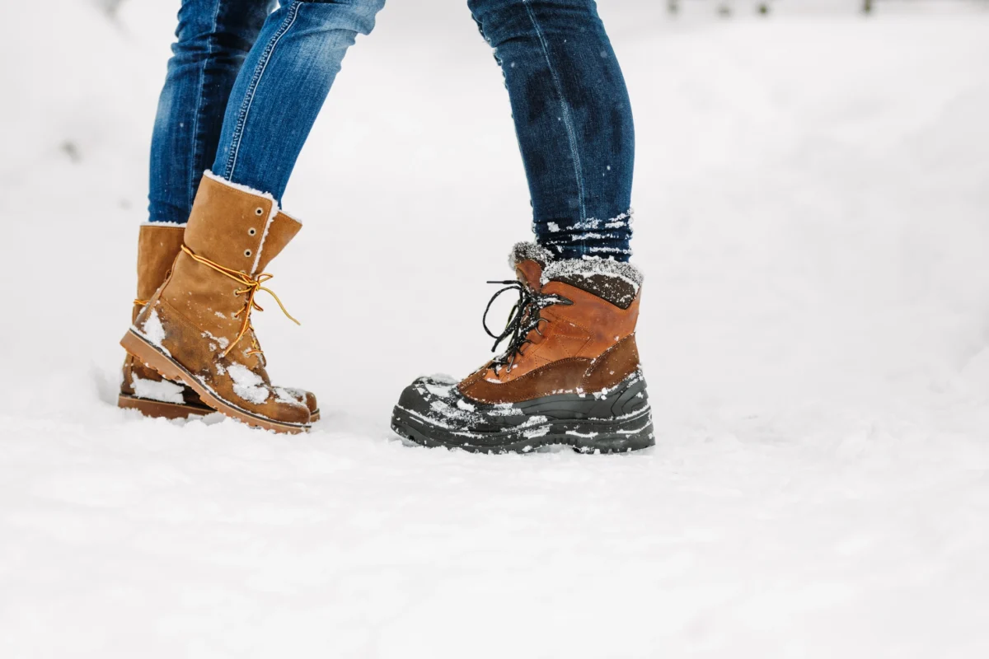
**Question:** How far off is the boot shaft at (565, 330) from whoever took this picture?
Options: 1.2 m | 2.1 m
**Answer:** 1.2 m

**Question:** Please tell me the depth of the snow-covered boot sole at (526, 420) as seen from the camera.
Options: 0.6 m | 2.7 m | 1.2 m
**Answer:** 1.2 m

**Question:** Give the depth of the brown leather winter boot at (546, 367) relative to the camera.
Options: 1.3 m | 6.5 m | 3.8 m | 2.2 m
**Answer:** 1.3 m

